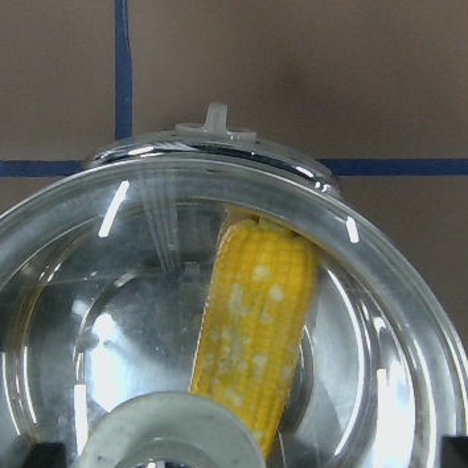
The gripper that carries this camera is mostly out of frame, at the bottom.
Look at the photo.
Operator: Which is nearer the gripper, the lid at (x=66, y=312) or the corn at (x=263, y=269)? Answer in a sentence.
Robot: The fingertips lie closer to one of the corn at (x=263, y=269) and the lid at (x=66, y=312): the corn.
